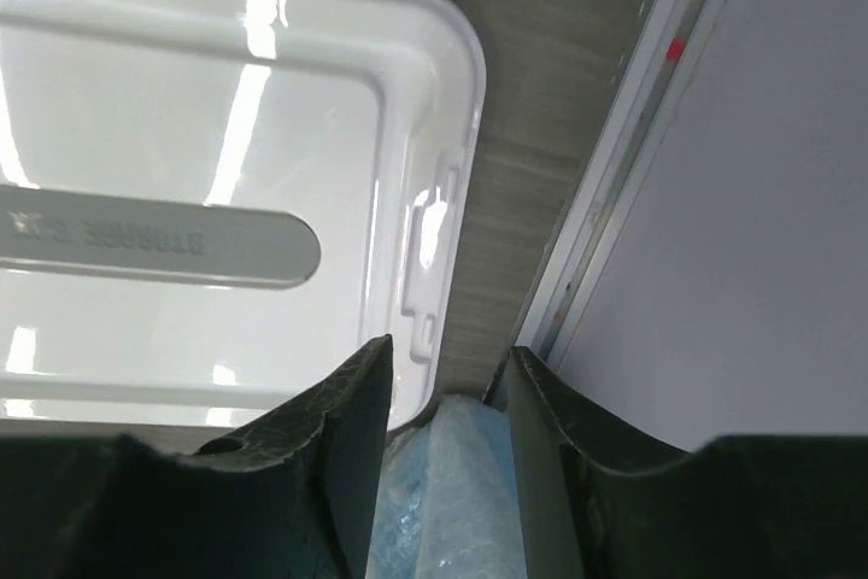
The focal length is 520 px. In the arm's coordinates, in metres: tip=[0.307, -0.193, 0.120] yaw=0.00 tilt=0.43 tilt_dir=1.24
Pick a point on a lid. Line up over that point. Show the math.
Lid: at (209, 150)
Going straight down, the gripper lands at: (421, 231)
Error right in the image ~ -0.084 m
Error up in the image ~ 0.038 m
Image right, in the arm's axes = (cos(yaw), sin(yaw)) = (cos(0.00), sin(0.00)) = (1.000, 0.000)
Image up, in the arm's axes = (-sin(yaw), cos(yaw)) = (0.000, 1.000)
Move = error right * image right + error up * image up = -0.084 * (1.000, 0.000) + 0.038 * (0.000, 1.000) = (-0.084, 0.038) m
New position = tip + move = (0.307, -0.193) + (-0.084, 0.038) = (0.223, -0.155) m
Distance to move = sqrt((-0.084)**2 + 0.038**2) = 0.092 m
Lined up before the move (within 0.02 m)? 0.092 >= 0.02, so no
